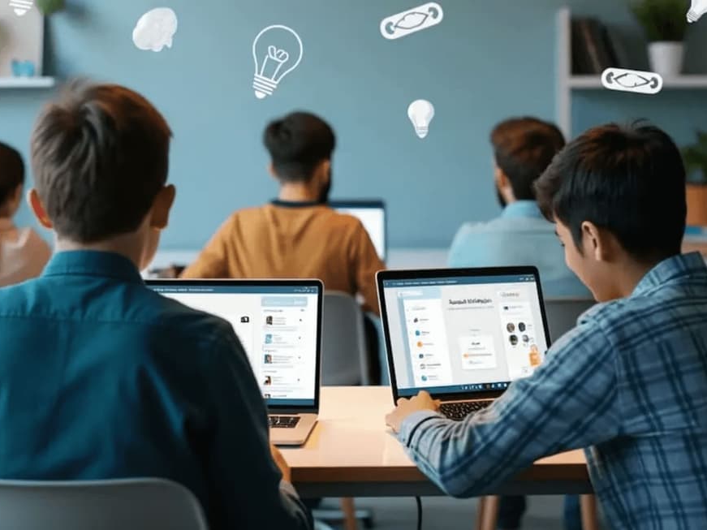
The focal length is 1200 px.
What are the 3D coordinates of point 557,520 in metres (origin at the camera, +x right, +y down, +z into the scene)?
(0.60, 0.76, 3.58)

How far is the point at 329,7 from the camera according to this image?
193 inches

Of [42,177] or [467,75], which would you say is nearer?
[42,177]

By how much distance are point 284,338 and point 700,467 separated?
2.86 feet

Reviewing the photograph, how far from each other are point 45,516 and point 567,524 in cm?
234

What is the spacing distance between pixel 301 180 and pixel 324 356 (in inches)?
20.2

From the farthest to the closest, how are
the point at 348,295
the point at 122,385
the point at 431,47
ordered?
the point at 431,47 → the point at 348,295 → the point at 122,385

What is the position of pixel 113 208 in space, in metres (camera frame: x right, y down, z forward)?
(-0.28, -0.07, 1.40)

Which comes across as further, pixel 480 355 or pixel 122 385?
pixel 480 355

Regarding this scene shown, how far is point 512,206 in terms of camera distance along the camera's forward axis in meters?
3.16

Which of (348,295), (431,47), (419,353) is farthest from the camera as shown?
(431,47)

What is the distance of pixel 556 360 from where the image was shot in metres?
1.62

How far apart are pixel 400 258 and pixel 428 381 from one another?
249cm

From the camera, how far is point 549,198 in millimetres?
1838

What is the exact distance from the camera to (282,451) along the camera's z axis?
1993 millimetres

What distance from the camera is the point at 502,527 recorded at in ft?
11.4

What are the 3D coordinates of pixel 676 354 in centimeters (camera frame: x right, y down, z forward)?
(42, 12, 159)

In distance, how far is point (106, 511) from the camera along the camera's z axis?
1.36 metres

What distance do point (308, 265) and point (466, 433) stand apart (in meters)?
1.55

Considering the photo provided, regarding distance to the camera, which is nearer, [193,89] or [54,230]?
[54,230]

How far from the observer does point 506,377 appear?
2257 millimetres

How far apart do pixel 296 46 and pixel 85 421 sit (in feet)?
11.4

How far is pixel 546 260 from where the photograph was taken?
10.2 ft
